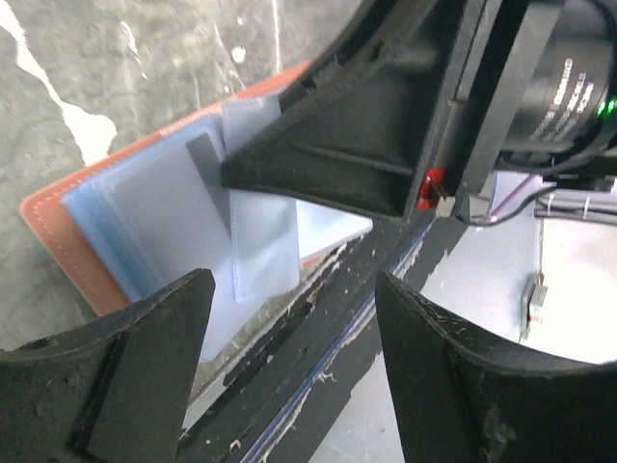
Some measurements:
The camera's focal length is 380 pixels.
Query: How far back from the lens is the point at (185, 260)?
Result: approximately 0.164 meters
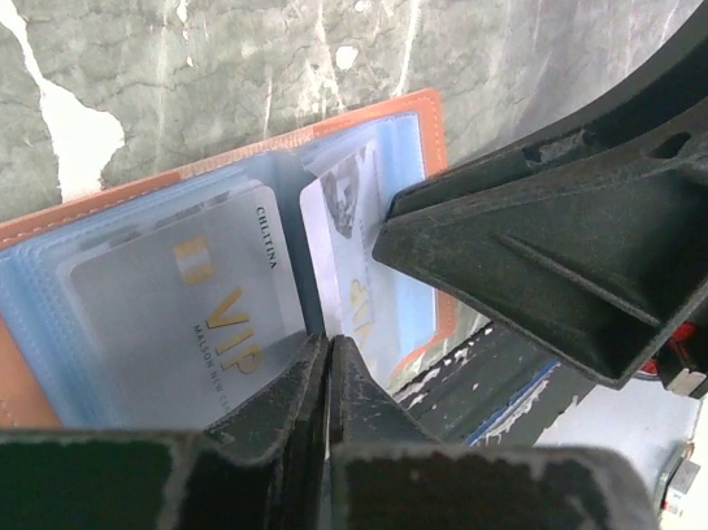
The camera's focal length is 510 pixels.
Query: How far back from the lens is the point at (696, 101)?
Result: approximately 0.141 meters
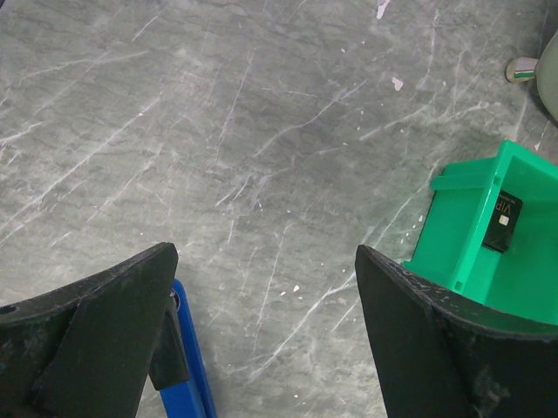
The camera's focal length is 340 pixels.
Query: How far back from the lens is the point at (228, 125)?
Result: approximately 0.301 meters
